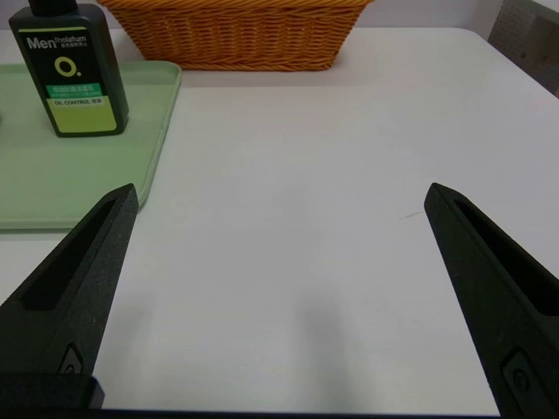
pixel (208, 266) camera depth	9 in
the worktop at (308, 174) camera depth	12 in
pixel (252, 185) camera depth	12 in
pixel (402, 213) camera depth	11 in
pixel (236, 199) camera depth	11 in
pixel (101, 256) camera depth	3 in
